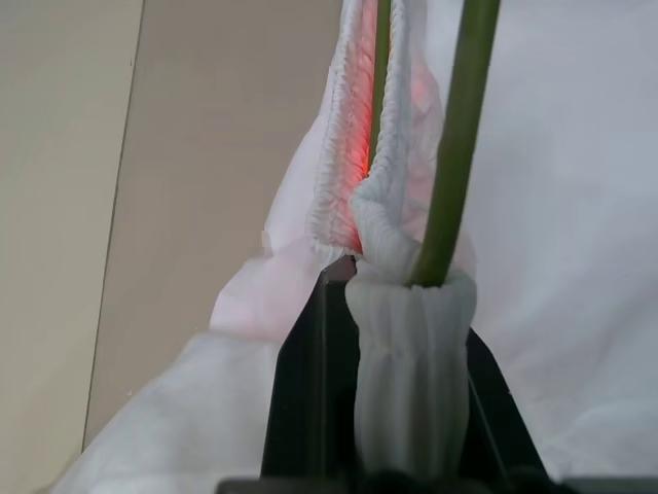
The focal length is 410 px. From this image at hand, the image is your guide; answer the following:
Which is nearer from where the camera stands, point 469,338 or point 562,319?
point 469,338

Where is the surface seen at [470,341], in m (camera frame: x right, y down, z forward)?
(0.024, 0.016, 0.070)

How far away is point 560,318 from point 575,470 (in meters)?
0.066

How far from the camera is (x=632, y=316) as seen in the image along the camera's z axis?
0.189 m

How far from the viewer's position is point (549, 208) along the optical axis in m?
0.211

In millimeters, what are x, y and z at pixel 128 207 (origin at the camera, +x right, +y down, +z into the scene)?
(-152, -31, 302)

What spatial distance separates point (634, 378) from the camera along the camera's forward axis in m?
0.180

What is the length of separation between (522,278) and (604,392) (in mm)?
61

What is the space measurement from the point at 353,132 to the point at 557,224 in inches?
5.91

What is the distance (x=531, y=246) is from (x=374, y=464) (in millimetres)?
179

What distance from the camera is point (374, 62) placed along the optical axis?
0.119 meters

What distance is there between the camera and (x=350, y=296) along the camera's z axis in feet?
0.211

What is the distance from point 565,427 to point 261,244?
0.596 ft

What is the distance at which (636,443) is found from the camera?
17.2 cm

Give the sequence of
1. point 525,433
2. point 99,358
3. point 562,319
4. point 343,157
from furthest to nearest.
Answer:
point 99,358 → point 562,319 → point 343,157 → point 525,433

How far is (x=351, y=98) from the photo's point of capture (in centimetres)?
11.2

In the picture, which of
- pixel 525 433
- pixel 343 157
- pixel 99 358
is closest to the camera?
pixel 525 433

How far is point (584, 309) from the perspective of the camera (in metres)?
0.194

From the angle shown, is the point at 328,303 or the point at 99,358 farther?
the point at 99,358

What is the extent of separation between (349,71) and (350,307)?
7.8 cm

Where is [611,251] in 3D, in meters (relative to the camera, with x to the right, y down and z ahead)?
(0.139, 0.001, 0.200)

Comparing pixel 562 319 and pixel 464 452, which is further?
pixel 562 319

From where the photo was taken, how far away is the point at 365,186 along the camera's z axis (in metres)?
0.087
